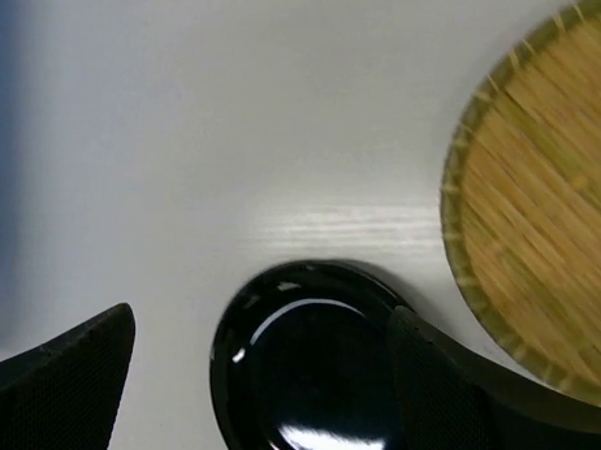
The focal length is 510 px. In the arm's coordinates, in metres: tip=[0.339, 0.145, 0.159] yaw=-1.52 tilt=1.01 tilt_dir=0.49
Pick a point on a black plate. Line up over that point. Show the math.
Black plate: pixel (301, 377)
Where the gripper would land: (420, 288)
Gap right in the image ≈ -0.068 m
Gap up in the image ≈ -0.055 m
Image right, in the arm's axes = (cos(yaw), sin(yaw)) = (cos(-1.52), sin(-1.52)) = (0.051, -0.999)
Image up, in the arm's axes = (-sin(yaw), cos(yaw)) = (0.999, 0.051)
Move = gap right × image right + gap up × image up = -0.068 × (0.051, -0.999) + (-0.055) × (0.999, 0.051) = (-0.058, 0.065) m
Target = tip + move = (0.339, 0.145) + (-0.058, 0.065) = (0.281, 0.210) m
Distance to move = √((-0.058)² + 0.065²) = 0.087 m
Lined up before moving (within 0.02 m)? 0.087 ≥ 0.02, so no
